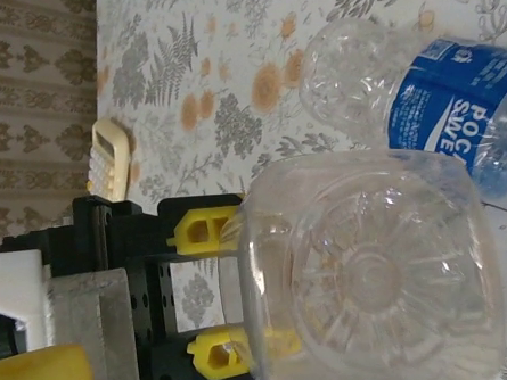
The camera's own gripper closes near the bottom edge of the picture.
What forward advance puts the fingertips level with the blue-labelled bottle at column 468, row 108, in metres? About 0.102 metres
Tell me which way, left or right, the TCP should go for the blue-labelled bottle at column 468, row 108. Right
